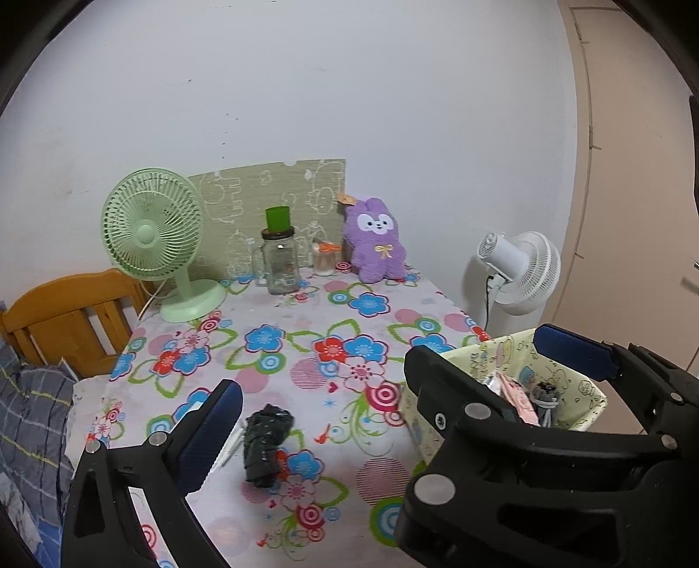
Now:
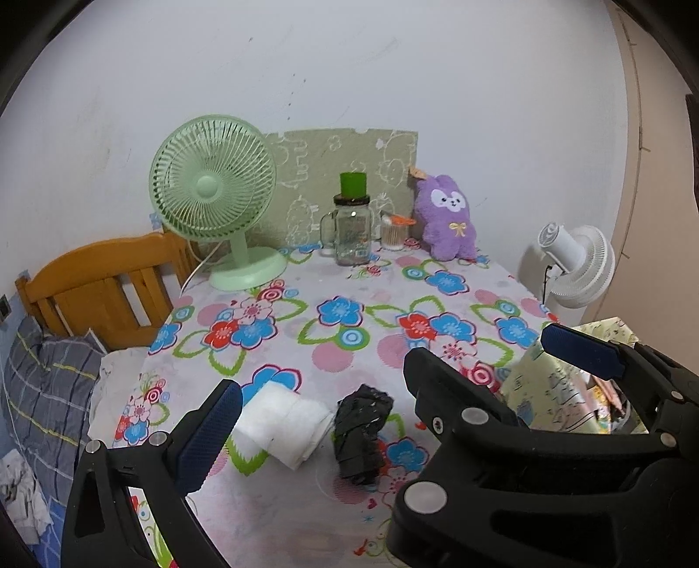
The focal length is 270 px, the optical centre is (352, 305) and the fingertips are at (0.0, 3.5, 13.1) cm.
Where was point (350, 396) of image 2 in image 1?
[255, 414]
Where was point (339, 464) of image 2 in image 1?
[245, 469]
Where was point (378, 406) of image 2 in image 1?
[275, 423]
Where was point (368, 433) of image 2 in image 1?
[264, 444]
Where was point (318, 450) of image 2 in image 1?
[232, 458]
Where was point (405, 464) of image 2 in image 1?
[302, 472]
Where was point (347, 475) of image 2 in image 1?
[248, 478]
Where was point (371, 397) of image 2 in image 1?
[272, 414]
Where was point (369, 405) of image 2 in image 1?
[267, 421]
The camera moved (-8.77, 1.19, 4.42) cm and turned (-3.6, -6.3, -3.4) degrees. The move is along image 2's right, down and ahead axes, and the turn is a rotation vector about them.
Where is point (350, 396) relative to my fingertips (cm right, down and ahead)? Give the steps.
Match in image 1: (255, 414)
Lens distortion: too large to triangulate
Estimated depth ≈ 25.8 cm
Right of the camera ≈ -0.2 cm
Down from the camera ≈ 9.1 cm
Offset = (right, down, depth) - fingertips = (-0.2, 9.1, 25.8) - (0.0, 3.5, 13.1) = (-0.2, 5.6, 12.7) cm
Between the fingers? no
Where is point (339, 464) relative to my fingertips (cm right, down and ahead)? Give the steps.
Match in image 1: (245, 469)
Lens distortion: too large to triangulate
Estimated depth ≈ 21.2 cm
Right of the camera ≈ -1.2 cm
Down from the camera ≈ 14.3 cm
Offset = (right, down, depth) - fingertips = (-1.2, 14.3, 21.2) - (0.0, 3.5, 13.1) = (-1.2, 10.8, 8.1) cm
Between the fingers? no
